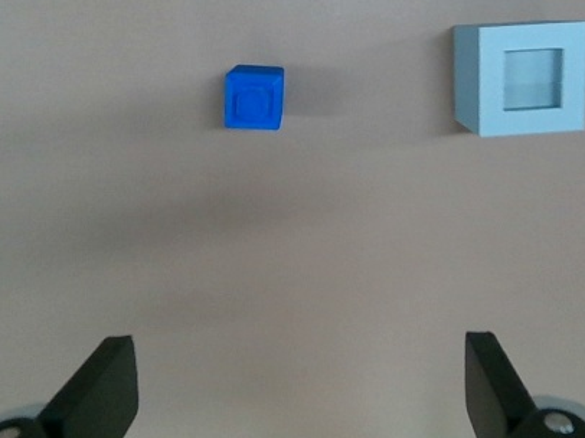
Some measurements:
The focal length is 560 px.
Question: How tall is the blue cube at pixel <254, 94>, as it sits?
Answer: Around 2.9 inches

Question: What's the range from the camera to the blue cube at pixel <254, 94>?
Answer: Around 17.8 inches

